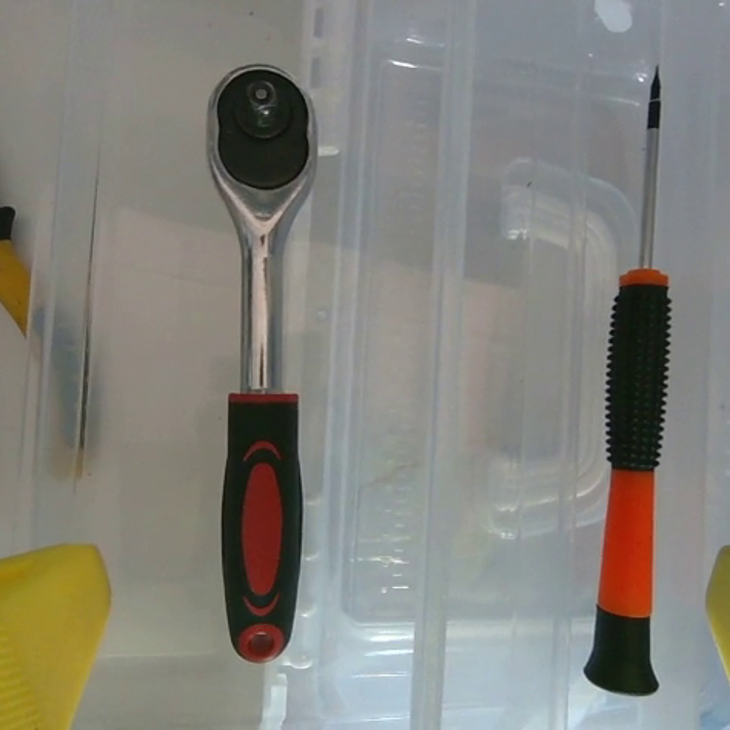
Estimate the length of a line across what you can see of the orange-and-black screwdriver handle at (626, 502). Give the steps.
Physical size ≈ 9.5 cm
Edges: (620, 691), (634, 271)
Apparent size = √((634 − 620)² + (691 − 271)²) = 420 px
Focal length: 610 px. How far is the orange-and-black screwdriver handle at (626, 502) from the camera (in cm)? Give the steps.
Distance = focal length × physical size / apparent size = 610 × 9.5 / 420 = 13.8 cm
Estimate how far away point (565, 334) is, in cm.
25.9
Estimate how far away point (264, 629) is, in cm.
14.7
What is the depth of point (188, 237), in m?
0.228
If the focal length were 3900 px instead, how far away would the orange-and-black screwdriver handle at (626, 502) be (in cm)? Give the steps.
Distance = focal length × physical size / apparent size = 3900 × 9.5 / 420 = 88.2 cm
